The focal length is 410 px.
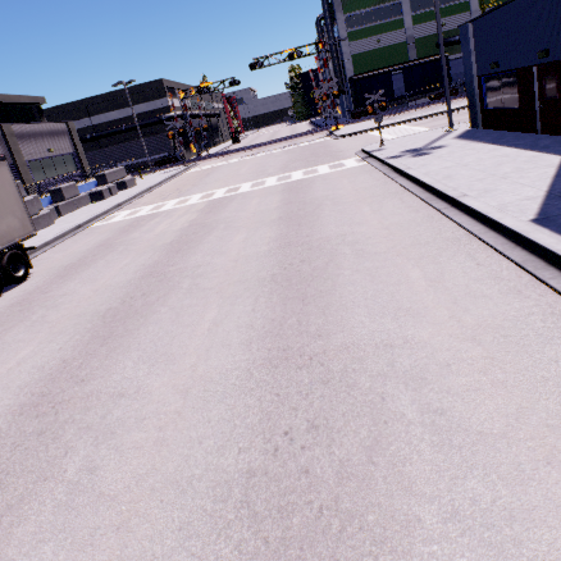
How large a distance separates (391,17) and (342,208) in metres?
47.3

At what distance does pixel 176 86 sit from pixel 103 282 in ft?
176

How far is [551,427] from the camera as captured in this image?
386 centimetres

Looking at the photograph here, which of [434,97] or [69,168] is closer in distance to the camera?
[69,168]

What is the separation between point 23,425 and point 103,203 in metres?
24.9

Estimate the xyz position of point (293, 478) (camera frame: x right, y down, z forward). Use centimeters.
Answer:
(12, 178, 404)

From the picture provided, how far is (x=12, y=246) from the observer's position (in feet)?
42.5

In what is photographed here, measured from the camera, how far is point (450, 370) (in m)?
4.83

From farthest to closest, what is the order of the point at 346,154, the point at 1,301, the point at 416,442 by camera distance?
the point at 346,154, the point at 1,301, the point at 416,442

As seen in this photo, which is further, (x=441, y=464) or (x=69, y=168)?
(x=69, y=168)

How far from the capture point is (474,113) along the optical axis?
63.4ft

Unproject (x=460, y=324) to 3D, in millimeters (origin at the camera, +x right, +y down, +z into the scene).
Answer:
(2394, 547, 5579)

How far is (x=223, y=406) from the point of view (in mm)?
5225

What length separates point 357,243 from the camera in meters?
9.31

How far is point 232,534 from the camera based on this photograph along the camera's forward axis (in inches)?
146

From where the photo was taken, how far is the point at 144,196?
28.1 meters

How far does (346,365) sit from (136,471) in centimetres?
264

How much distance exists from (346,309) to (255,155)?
113 feet

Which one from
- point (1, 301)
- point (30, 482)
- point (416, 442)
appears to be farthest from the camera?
point (1, 301)

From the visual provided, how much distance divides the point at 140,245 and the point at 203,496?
11.6m

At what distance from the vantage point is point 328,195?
1471cm

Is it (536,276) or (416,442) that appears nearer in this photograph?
(416,442)

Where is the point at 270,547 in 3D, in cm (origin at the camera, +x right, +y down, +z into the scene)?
(-8, 206, 352)
